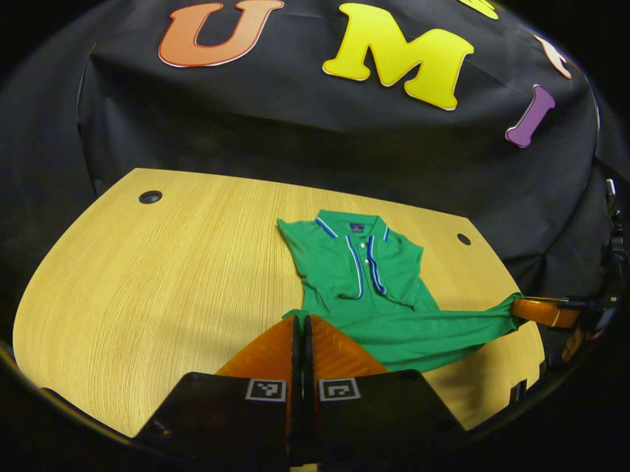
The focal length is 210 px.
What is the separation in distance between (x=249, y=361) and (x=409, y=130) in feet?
1.749

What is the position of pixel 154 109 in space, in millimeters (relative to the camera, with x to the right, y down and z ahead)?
(-376, -351, 299)

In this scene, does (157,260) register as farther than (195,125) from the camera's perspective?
No

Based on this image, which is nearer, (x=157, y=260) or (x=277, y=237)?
(x=157, y=260)

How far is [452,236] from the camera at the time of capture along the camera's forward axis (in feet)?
1.732

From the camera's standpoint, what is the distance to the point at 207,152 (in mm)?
419

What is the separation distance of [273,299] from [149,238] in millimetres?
247

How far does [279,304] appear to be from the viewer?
26.2 cm

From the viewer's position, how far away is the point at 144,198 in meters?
0.350

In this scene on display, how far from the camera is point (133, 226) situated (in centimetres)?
28.6

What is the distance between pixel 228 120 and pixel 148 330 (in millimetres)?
466

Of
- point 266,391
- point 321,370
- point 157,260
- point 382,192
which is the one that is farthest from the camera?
point 382,192

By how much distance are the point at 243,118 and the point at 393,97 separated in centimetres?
33.3

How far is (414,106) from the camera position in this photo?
1.149ft

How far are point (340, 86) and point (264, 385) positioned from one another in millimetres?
508

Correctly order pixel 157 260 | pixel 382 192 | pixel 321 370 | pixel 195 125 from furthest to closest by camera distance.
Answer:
pixel 382 192, pixel 195 125, pixel 157 260, pixel 321 370

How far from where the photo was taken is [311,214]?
440mm

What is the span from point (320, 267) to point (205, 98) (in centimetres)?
47.0

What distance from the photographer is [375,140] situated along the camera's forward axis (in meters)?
0.420

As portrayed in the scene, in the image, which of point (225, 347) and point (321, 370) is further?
point (225, 347)

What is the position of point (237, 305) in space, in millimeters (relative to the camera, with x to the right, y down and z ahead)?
(-100, 102, 245)

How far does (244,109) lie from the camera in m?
0.354

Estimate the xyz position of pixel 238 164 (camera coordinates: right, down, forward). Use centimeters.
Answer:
(-18.1, -19.5, 45.3)
